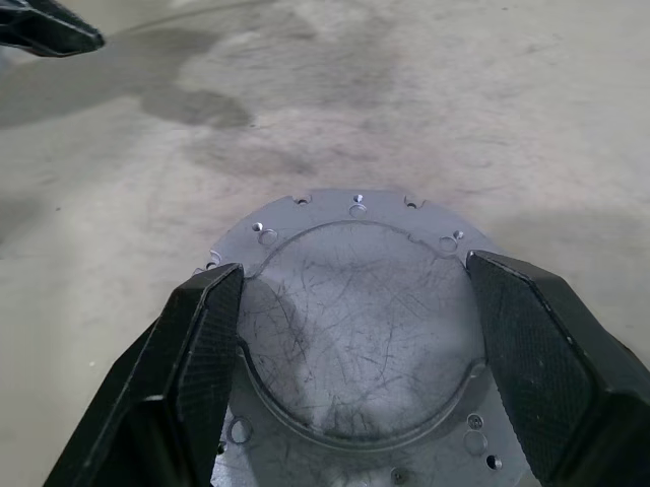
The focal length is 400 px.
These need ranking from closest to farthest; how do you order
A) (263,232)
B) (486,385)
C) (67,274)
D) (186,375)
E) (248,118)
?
(186,375)
(486,385)
(263,232)
(67,274)
(248,118)

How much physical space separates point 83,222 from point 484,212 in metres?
0.178

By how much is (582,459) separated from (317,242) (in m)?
0.073

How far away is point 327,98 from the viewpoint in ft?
0.686

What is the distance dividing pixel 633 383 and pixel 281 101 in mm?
193

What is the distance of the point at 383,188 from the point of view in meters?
0.166

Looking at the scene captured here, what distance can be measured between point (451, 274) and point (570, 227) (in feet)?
0.245

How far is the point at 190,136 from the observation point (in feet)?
0.684

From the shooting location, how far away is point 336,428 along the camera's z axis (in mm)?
84

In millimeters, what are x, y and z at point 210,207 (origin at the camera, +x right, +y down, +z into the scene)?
(-50, -16, 181)

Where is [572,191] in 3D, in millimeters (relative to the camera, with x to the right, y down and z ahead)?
(98, -20, 156)

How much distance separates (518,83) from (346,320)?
16.5cm

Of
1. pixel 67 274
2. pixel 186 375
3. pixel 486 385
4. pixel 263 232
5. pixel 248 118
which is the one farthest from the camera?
pixel 248 118

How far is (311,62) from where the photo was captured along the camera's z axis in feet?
0.749

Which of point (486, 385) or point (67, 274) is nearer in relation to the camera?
point (486, 385)

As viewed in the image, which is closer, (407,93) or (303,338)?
(303,338)

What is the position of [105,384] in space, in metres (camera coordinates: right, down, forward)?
(-0.034, 0.022, 0.062)

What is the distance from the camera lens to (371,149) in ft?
0.598

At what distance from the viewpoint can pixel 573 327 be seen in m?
0.064

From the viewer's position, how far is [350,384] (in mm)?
88

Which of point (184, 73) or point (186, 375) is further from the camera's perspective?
point (184, 73)

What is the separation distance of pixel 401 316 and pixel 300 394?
0.097 feet

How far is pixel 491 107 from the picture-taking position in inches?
7.41
